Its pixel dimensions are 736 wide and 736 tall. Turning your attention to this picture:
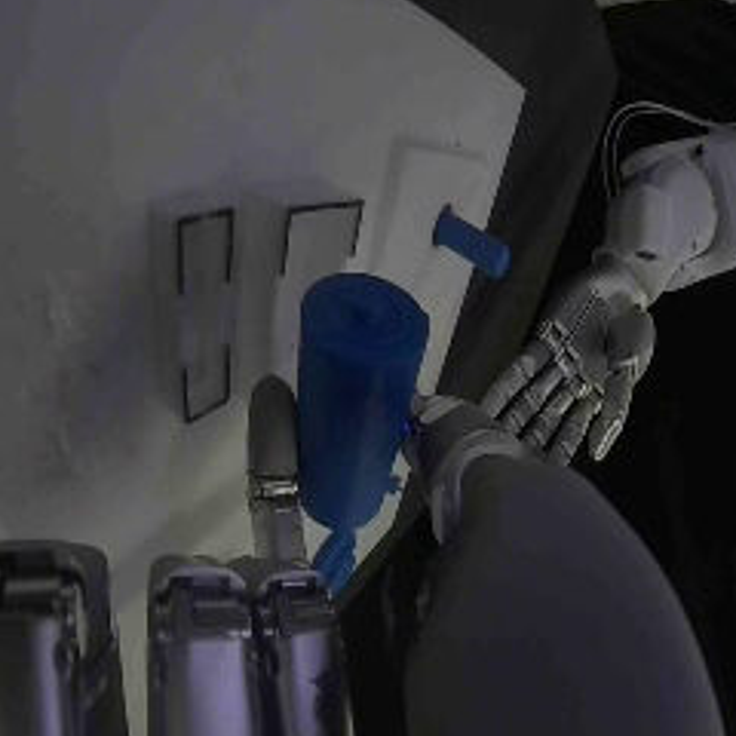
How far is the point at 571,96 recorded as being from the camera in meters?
0.392

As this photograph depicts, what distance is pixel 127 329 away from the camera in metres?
0.113

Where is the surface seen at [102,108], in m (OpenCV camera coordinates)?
(-0.062, -0.055, 0.085)

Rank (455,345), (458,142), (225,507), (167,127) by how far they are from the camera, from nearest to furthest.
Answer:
1. (167,127)
2. (225,507)
3. (458,142)
4. (455,345)

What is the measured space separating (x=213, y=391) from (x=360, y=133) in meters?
0.102

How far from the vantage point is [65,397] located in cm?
10.0

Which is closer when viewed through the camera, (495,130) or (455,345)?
(495,130)

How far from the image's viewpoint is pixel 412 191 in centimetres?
20.7

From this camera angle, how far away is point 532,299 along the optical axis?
0.637 meters

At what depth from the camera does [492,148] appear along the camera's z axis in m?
0.277

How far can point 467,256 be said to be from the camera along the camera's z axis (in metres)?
0.232

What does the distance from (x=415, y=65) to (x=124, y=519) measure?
196 millimetres

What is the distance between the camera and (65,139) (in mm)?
80

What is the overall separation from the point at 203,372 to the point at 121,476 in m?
0.042

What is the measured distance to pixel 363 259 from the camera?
0.200 m

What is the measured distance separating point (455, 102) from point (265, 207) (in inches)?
5.66

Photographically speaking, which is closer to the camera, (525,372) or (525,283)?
(525,372)

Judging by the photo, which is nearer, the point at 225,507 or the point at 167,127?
the point at 167,127

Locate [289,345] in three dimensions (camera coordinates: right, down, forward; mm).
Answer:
(-29, -8, 156)

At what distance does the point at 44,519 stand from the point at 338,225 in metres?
0.127

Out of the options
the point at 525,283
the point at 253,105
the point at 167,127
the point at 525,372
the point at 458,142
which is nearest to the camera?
the point at 167,127

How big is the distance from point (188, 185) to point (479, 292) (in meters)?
0.319

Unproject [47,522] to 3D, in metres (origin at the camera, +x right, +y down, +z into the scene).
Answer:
(-0.103, 0.033, 0.103)
